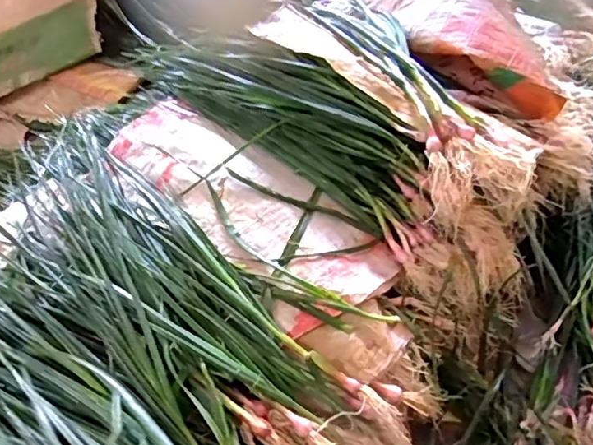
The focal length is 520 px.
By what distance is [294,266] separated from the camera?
57.3 cm

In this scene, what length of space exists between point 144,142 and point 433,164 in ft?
1.222

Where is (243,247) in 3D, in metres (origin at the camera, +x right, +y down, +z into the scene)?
(-0.060, 0.028, 0.593)

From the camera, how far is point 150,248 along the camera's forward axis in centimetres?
55.3

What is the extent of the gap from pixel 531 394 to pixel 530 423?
0.330 ft

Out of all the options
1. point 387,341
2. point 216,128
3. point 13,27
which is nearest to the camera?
point 387,341

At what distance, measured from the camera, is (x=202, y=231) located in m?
0.590

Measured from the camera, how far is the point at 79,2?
0.978 metres

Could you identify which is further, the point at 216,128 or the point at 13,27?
the point at 13,27

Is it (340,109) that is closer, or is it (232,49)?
(340,109)

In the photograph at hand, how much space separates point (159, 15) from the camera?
3.316 feet

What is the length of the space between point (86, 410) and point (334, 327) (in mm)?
254

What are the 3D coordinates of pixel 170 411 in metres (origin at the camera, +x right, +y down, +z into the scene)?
(-0.114, 0.171, 0.464)

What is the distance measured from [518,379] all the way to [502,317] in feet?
0.515

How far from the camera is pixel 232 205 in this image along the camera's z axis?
62.8 centimetres

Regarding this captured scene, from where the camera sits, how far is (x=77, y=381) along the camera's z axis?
1.607 feet

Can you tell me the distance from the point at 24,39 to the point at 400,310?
0.862m

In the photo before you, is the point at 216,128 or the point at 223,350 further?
the point at 216,128

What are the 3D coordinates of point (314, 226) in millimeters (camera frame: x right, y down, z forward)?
(21, 5, 619)

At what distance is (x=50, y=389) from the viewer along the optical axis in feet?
1.593

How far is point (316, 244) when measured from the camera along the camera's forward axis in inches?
23.78

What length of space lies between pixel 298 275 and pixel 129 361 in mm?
192

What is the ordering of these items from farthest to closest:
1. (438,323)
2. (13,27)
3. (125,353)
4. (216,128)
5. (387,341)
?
(13,27) → (216,128) → (438,323) → (387,341) → (125,353)
